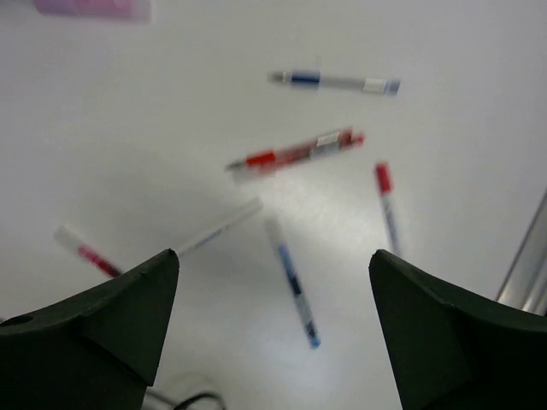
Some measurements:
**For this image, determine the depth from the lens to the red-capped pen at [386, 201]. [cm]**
35.7

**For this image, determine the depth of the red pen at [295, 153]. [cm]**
35.4

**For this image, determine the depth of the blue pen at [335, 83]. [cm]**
35.8

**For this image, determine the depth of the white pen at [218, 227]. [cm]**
35.4

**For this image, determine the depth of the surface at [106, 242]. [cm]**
35.2

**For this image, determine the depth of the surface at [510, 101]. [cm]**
36.1

